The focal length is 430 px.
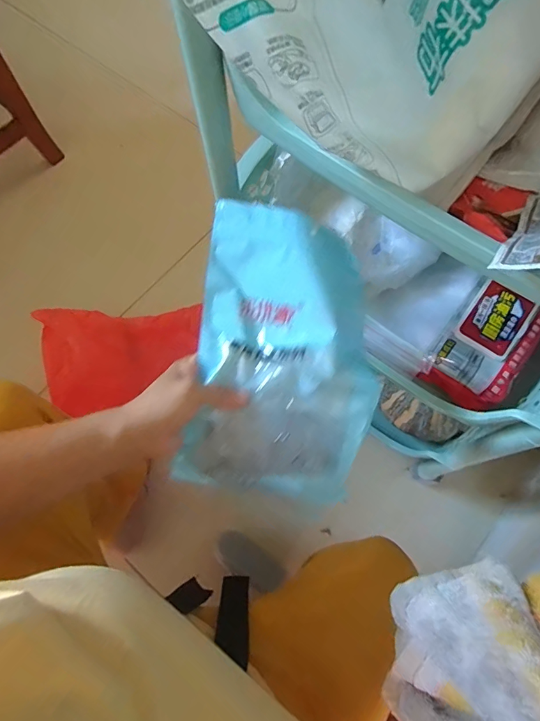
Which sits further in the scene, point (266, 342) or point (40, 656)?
point (266, 342)

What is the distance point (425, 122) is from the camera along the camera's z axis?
0.864 ft

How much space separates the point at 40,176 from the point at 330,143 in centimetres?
100.4

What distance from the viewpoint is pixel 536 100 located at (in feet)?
0.995

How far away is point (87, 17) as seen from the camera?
4.667 feet

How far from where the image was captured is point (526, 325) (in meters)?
0.489

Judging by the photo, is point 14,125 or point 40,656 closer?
point 40,656

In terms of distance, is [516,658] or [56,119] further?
[56,119]

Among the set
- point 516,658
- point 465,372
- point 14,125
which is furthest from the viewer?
point 14,125

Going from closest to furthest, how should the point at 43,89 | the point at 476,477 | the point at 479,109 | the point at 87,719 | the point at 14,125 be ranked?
the point at 87,719
the point at 479,109
the point at 476,477
the point at 14,125
the point at 43,89

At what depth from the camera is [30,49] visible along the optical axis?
1155 mm

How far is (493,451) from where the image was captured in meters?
0.467

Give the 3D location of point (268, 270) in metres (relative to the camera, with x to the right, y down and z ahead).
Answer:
(-0.001, -0.084, 0.397)

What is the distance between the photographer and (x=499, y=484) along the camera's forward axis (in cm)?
77.4

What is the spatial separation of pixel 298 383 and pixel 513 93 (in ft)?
0.845

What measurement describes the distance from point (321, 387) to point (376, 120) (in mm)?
218

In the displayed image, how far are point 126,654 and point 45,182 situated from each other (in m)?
1.069

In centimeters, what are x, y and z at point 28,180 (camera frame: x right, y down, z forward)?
(-56.3, -41.9, 99.6)

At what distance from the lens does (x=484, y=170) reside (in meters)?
0.313

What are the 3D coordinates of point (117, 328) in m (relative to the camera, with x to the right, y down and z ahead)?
(-0.297, -0.063, 0.832)

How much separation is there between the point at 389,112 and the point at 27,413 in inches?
15.25

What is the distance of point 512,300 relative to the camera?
0.497m

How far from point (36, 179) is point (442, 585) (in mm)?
1129
